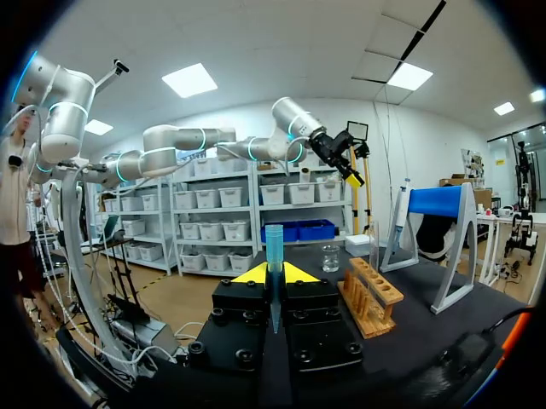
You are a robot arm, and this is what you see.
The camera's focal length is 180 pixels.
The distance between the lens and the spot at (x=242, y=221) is 2193 mm.
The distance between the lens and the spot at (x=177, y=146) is 574 mm.
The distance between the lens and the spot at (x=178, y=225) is 2548 mm.
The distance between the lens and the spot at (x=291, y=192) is 1992 mm.
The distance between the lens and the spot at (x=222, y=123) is 2682 mm.
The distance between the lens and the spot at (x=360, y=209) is 2435 mm.
